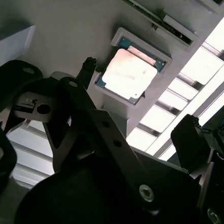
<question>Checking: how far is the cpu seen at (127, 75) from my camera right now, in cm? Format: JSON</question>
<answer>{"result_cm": 19.1}</answer>
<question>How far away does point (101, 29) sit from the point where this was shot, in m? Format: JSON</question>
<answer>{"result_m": 0.184}</answer>
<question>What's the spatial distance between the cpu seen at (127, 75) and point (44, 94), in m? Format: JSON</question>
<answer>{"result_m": 0.107}</answer>
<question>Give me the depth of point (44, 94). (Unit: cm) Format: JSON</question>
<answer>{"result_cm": 9.9}</answer>
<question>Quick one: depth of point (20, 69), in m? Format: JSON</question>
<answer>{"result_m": 0.098}</answer>
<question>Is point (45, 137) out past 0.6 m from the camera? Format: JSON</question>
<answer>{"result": false}</answer>
